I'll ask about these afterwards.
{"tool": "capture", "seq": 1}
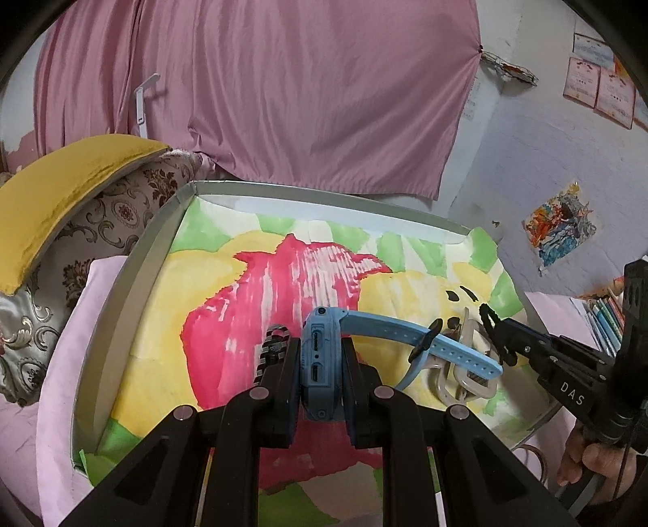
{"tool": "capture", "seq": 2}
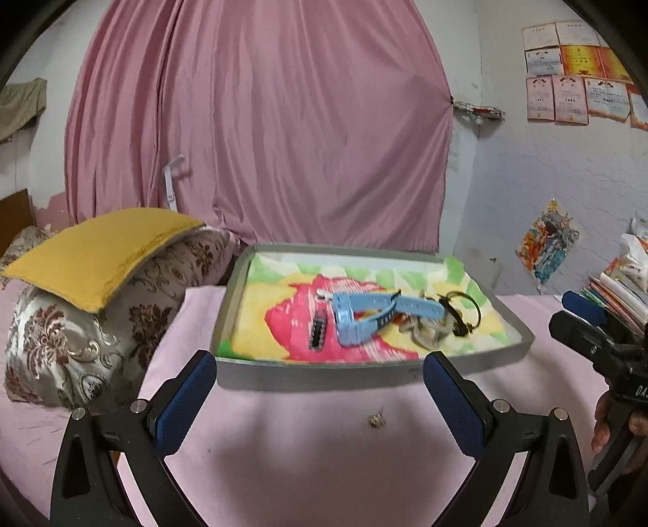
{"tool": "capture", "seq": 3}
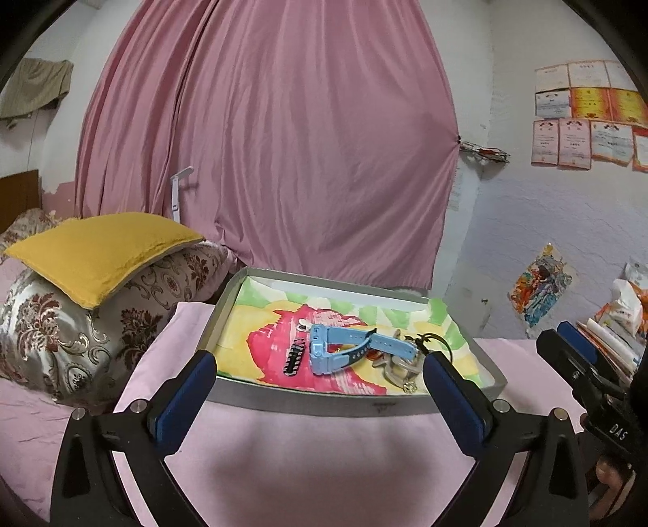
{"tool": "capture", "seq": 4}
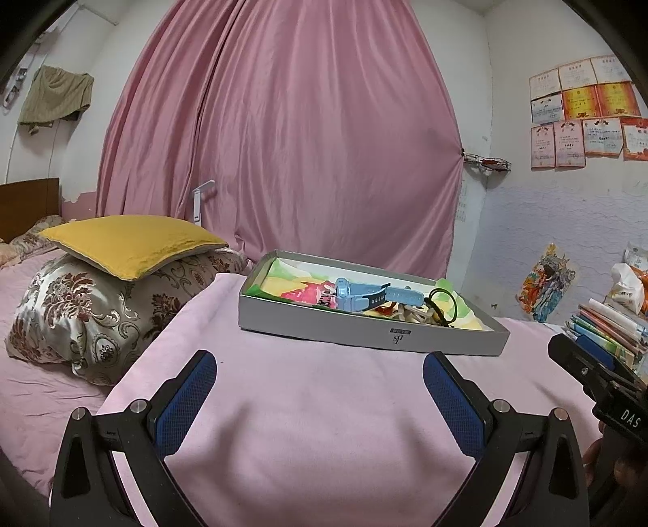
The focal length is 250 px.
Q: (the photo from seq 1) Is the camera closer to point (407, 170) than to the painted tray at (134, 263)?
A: No.
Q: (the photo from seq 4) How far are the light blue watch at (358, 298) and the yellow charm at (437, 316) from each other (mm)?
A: 124 millimetres.
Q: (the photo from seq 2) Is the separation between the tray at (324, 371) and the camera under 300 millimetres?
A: Yes.
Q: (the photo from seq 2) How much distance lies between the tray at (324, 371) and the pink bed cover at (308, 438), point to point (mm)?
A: 51 millimetres.
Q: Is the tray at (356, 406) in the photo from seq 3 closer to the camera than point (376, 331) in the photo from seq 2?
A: Yes.
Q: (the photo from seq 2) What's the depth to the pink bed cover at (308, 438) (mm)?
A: 150 millimetres.
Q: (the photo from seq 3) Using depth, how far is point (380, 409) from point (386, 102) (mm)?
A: 1369 millimetres.
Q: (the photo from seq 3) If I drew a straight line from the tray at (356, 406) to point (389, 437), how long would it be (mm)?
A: 47 millimetres.
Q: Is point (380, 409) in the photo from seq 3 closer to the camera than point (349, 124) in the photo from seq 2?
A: Yes.
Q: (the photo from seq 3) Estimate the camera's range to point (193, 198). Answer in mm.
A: 1195 millimetres.
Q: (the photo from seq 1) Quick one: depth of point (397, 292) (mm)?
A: 202 millimetres.
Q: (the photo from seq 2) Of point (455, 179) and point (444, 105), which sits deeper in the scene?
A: Point (455, 179).
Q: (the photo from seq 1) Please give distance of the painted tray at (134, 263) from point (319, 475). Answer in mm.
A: 158 millimetres.
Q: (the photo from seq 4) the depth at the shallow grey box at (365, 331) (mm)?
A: 238 millimetres.
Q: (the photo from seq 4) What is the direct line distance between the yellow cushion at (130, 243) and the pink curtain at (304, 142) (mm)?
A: 1108 millimetres.
